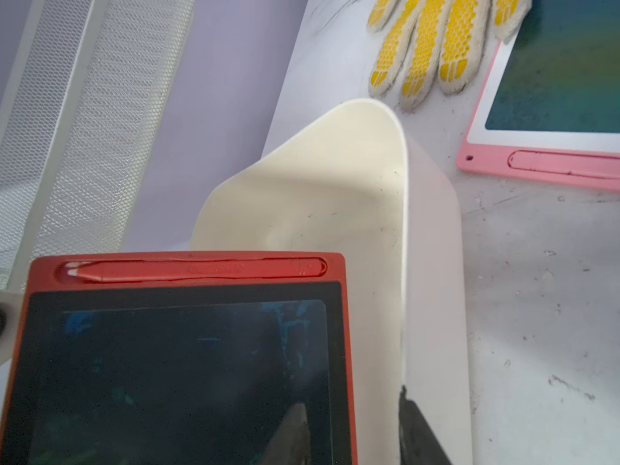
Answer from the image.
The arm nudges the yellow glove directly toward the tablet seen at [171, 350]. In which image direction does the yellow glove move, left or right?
left
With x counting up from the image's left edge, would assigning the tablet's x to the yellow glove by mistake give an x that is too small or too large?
too small
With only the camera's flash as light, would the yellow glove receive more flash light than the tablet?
no
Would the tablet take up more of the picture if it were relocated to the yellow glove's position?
no
